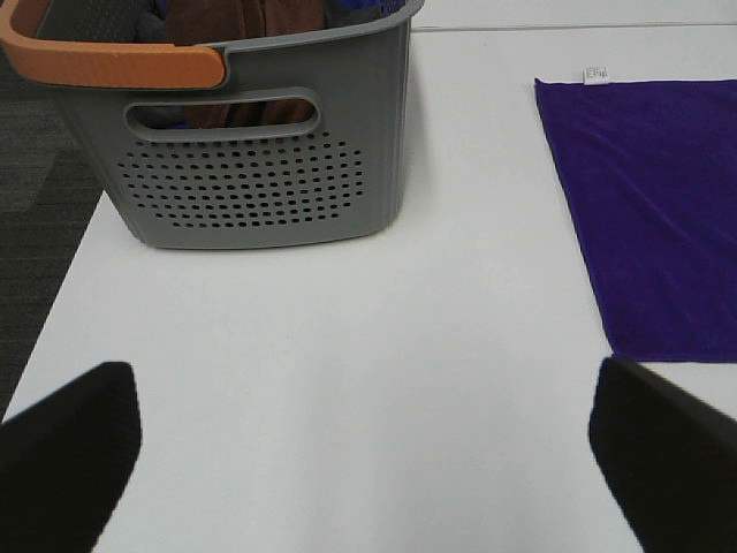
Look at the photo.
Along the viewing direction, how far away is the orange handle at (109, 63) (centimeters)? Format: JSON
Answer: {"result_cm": 31.0}
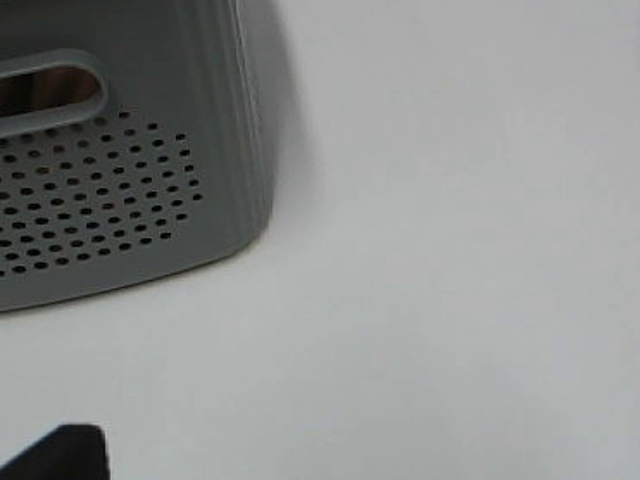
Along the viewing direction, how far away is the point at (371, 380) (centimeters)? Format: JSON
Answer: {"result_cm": 40.9}
